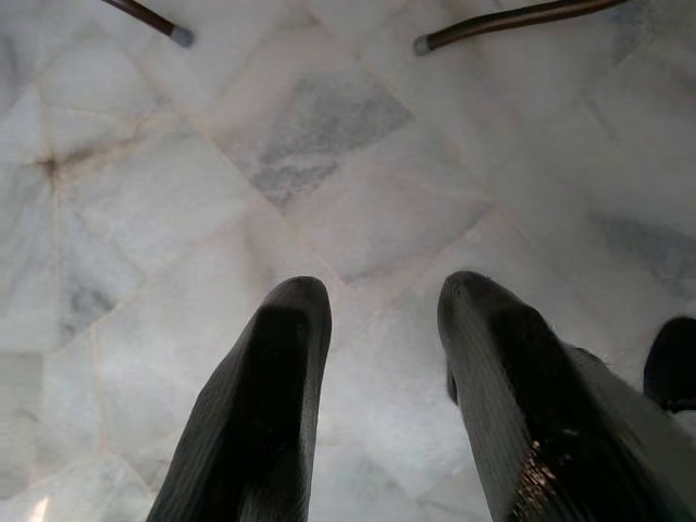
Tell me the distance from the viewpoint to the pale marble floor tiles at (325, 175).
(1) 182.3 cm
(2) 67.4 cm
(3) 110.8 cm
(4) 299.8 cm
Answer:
2
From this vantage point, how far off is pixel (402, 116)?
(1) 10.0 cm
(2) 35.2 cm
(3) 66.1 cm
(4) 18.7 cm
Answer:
3
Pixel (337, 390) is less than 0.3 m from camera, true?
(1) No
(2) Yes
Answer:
1
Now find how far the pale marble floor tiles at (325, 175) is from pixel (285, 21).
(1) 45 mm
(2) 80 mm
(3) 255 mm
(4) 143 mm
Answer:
3
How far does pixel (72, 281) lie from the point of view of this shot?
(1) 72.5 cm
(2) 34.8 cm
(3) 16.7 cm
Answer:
1
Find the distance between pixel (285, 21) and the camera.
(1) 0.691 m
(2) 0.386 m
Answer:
1
